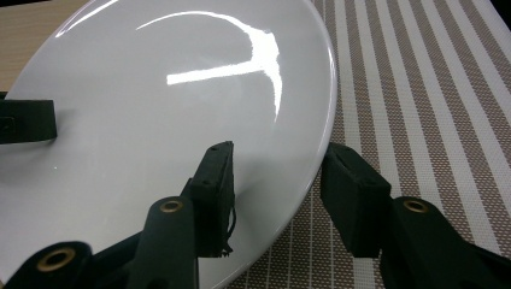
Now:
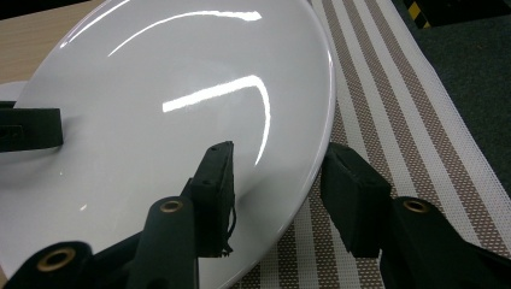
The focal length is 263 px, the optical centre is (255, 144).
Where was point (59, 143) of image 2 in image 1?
moved
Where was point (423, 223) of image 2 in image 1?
on the gripper
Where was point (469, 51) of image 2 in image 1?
out of view
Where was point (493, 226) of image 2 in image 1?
out of view
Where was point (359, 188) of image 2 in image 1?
on the gripper
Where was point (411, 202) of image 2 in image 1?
on the gripper
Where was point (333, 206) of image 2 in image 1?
on the gripper
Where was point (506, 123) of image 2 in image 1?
out of view
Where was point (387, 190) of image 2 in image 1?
on the gripper
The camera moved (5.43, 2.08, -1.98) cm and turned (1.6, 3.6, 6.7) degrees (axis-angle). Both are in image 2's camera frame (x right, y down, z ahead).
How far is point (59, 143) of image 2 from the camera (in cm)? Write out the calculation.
Same point in image 1: it moved, so can't triangulate
Depth by eye ~ 15.4 cm
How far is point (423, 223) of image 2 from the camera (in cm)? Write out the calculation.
Same point in image 1: it moves with the camera, so can't triangulate
Depth by eye ~ 5.9 cm
